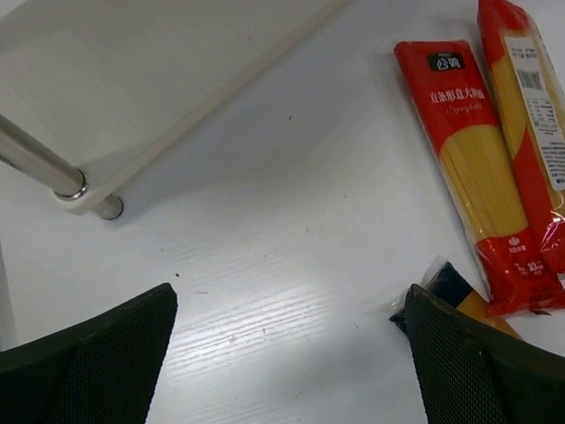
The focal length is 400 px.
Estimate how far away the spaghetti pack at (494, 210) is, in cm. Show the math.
Actual size ≈ 27.9 cm
Edge pixels: (434, 41), (530, 310)
Size in pixels = sqrt((530 - 434)^2 + (310 - 41)^2) = 286 px
Depth = focal length * actual size / size in pixels = 400 * 27.9 / 286 = 39.0 cm
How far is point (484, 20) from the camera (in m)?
0.40
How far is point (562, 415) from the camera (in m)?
0.06
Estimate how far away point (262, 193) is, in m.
0.40
